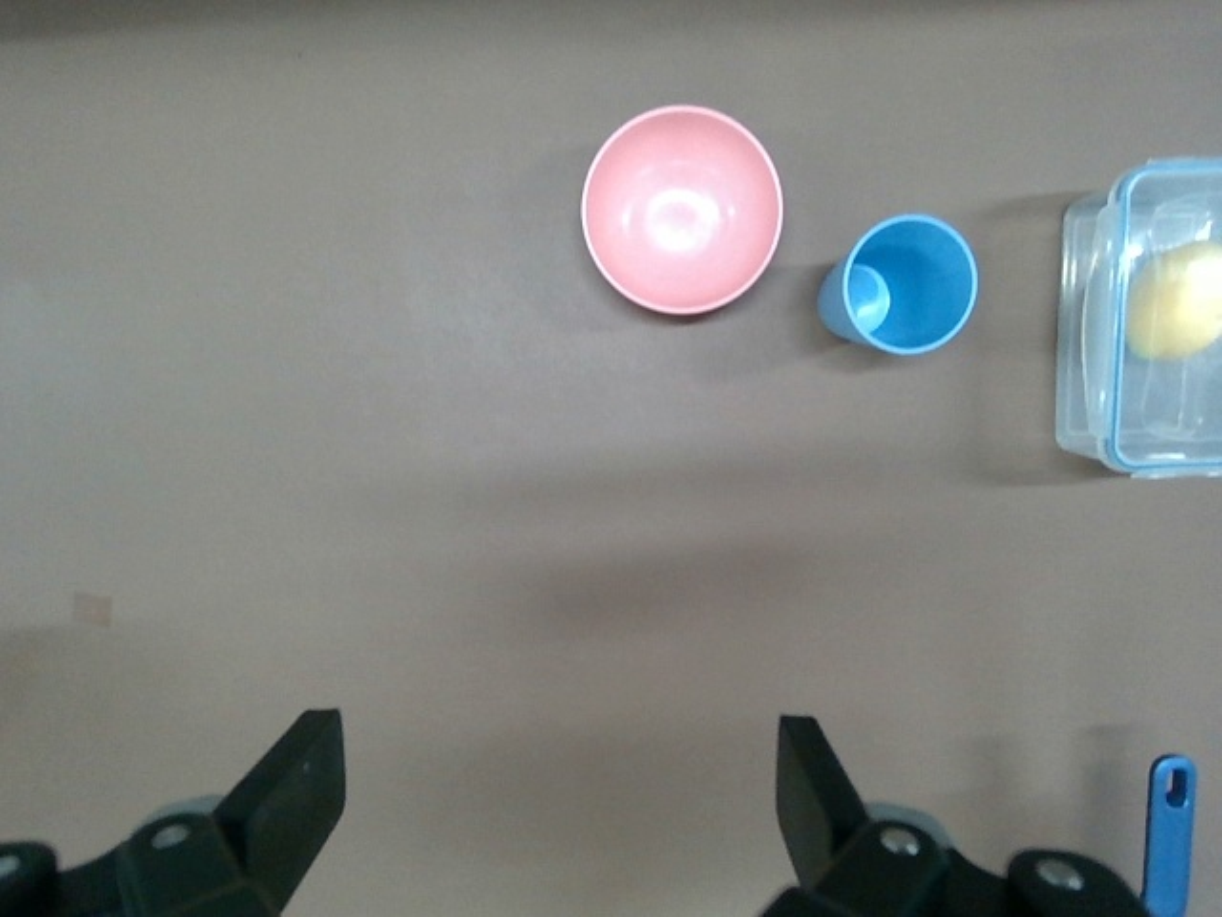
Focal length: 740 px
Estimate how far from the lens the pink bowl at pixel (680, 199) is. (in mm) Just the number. 533
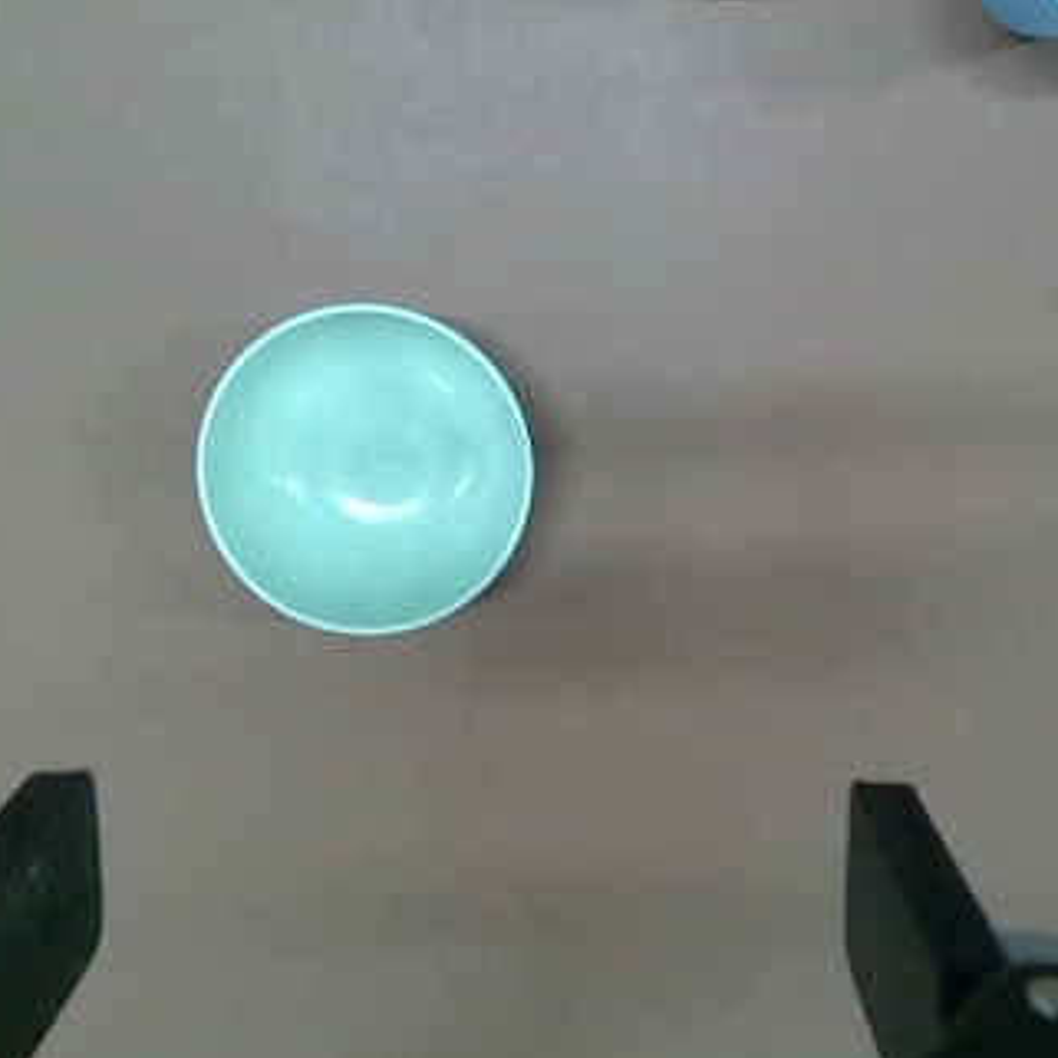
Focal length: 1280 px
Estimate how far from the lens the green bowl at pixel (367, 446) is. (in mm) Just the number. 560
